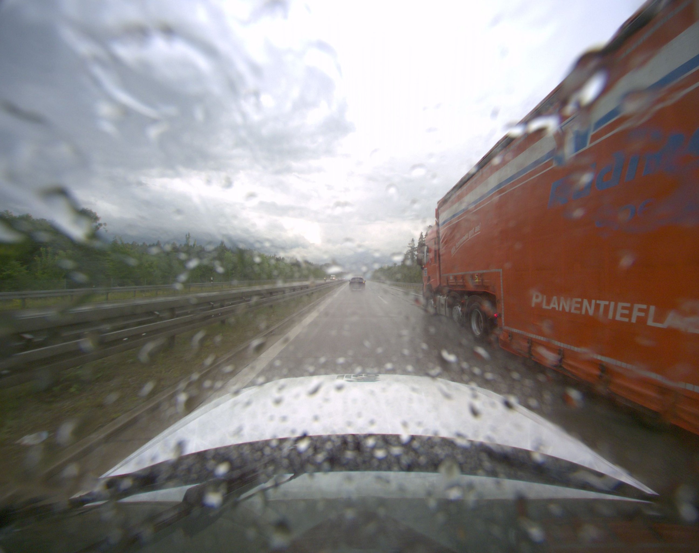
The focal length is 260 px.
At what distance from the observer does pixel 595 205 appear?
3064 mm

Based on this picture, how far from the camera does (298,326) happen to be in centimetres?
823

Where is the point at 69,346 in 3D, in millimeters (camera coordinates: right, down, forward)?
(-3334, 821, 3065)

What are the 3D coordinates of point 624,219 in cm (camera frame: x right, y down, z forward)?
(282, -57, 273)

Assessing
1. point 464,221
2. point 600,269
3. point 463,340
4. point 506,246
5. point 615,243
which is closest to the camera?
point 615,243

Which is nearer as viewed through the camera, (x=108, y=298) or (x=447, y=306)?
(x=447, y=306)

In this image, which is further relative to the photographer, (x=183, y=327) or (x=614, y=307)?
(x=183, y=327)

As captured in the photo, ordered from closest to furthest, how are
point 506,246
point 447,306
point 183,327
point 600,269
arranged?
1. point 600,269
2. point 506,246
3. point 183,327
4. point 447,306

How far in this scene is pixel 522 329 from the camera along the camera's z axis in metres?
4.47

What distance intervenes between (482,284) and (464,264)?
1138 mm

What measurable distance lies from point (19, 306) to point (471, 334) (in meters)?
21.1

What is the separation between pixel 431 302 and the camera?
32.6ft

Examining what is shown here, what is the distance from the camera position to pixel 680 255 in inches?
89.7

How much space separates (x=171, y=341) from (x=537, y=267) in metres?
6.72

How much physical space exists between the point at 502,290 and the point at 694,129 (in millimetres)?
3300

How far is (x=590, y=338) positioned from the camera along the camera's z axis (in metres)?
3.19

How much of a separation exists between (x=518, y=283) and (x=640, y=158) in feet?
7.34

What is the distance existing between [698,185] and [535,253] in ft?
6.28

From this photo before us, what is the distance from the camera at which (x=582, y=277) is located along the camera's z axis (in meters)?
3.28

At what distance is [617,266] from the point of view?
9.24 feet

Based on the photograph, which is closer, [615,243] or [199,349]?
[615,243]

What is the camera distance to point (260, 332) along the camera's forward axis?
285 inches

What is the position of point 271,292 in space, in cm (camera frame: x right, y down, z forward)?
(-352, 75, 1113)
